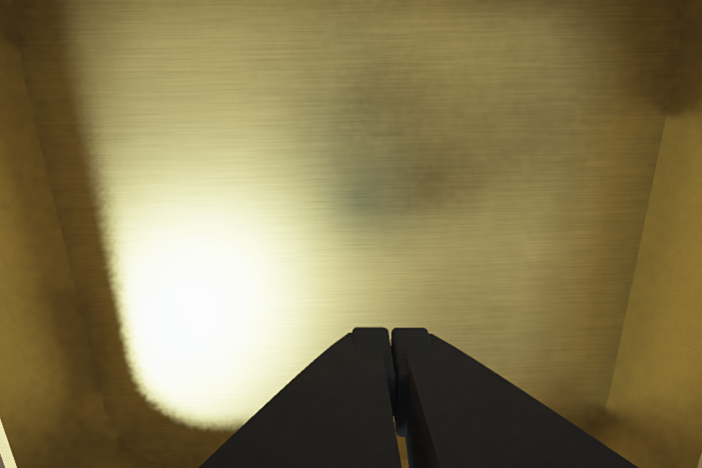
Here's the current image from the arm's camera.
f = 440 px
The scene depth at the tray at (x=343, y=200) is 16 centimetres.
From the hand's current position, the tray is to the left.
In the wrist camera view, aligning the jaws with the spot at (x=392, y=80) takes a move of 0 centimetres to the right and 7 centimetres up.
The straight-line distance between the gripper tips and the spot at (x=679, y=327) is 11 centimetres.
